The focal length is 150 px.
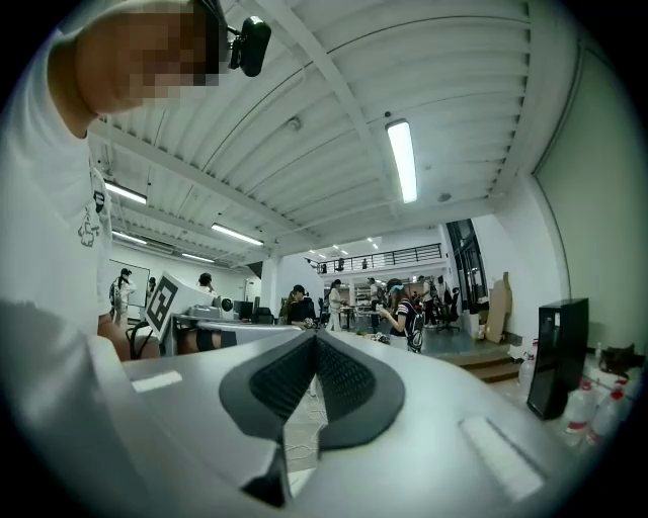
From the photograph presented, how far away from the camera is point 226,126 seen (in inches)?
46.32

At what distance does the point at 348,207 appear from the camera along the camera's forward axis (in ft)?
9.216

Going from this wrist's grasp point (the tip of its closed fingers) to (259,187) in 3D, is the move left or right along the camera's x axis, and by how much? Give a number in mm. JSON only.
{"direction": "left", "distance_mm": 958}

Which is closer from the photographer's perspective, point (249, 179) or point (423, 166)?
point (423, 166)

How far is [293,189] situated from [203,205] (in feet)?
6.111

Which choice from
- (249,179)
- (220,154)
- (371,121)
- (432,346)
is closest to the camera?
(371,121)

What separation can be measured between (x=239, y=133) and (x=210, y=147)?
464mm

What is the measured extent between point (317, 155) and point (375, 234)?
86.64 inches

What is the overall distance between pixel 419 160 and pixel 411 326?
6.849 ft

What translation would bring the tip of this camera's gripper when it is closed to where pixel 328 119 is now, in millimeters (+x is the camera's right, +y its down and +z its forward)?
(90, -1432, 1119)

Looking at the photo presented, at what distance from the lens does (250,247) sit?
422.7 cm

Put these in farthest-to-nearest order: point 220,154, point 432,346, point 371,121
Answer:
point 432,346 > point 220,154 > point 371,121

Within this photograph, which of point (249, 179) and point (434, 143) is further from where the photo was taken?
point (249, 179)

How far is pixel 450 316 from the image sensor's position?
3.397 m

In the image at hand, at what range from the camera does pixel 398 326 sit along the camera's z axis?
1.552 meters

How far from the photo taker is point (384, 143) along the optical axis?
1435 mm

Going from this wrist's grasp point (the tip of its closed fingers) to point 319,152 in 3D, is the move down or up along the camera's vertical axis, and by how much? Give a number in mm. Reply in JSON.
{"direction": "up", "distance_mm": 1326}

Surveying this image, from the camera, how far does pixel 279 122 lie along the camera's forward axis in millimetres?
1231

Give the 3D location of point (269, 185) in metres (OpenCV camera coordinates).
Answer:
(-0.783, -1.118, 2.188)

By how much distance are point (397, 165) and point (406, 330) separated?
1.828 m

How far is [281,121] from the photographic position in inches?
48.18

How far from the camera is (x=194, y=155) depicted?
1425mm

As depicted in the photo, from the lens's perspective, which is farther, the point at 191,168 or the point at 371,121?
the point at 191,168

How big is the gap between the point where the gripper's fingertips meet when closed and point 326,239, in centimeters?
387.7

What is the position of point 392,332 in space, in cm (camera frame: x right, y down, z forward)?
(87.3, 91.0, 164.9)

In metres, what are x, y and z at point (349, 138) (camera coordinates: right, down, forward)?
(0.327, -1.328, 1.432)

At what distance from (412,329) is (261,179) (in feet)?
9.280
